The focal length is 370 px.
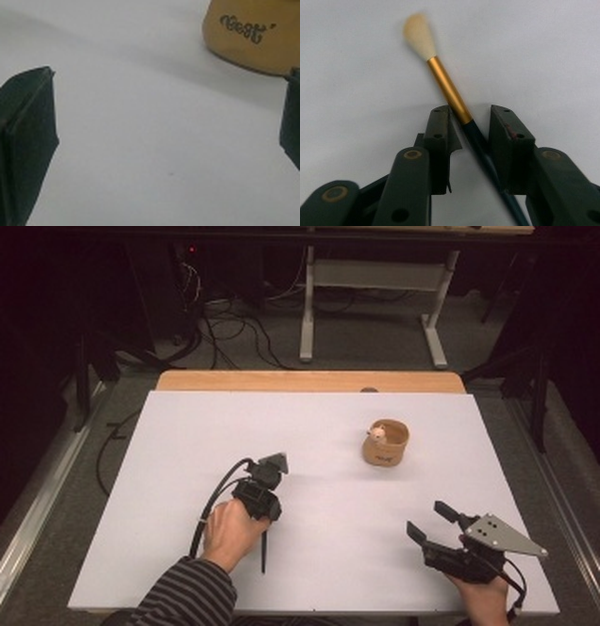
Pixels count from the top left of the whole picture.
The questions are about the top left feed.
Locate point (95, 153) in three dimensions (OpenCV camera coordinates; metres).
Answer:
(-0.030, 0.022, 0.207)

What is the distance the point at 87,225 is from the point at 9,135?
0.376 ft

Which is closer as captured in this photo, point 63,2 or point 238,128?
point 238,128

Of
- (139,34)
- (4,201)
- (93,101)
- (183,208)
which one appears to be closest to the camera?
(4,201)

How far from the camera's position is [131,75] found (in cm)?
26.1

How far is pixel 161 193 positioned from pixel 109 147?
4.2 cm

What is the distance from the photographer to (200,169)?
0.648 ft

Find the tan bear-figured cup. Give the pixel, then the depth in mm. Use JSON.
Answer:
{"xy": [273, 2], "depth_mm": 220}

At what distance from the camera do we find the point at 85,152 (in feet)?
0.681

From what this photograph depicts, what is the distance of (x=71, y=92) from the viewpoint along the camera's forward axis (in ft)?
0.813

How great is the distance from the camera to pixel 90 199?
0.605ft

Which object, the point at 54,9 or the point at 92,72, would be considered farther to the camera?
the point at 54,9

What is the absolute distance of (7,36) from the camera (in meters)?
0.307

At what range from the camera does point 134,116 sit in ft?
0.752

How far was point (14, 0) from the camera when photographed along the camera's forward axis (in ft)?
1.187

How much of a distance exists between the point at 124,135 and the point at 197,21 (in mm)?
151

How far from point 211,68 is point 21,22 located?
0.179m

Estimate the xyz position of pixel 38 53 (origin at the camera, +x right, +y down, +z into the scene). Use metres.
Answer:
(-0.089, -0.047, 0.286)
